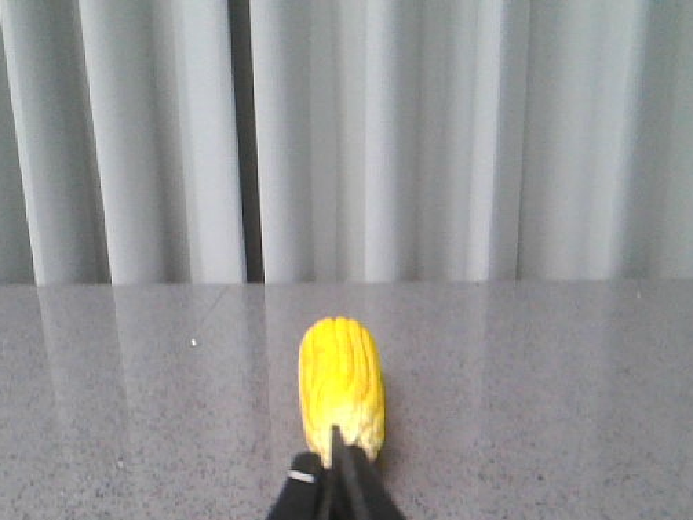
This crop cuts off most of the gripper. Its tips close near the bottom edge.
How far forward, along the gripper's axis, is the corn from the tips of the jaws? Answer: Roughly 254 mm.
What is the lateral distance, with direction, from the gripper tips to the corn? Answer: That's 6 mm to the right.
